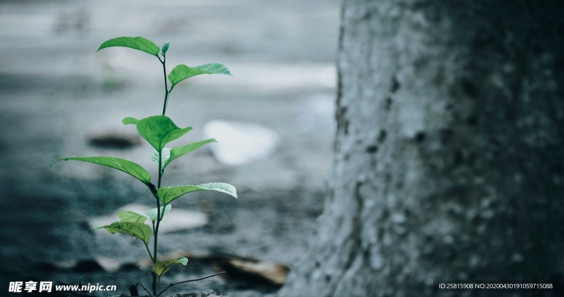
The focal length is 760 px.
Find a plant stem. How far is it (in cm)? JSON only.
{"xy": [165, 84], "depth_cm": 36.6}
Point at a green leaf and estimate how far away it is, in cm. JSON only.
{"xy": [115, 164], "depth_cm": 39.8}
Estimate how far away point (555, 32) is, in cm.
36.7
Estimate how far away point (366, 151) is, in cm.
37.7
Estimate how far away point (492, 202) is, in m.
0.355
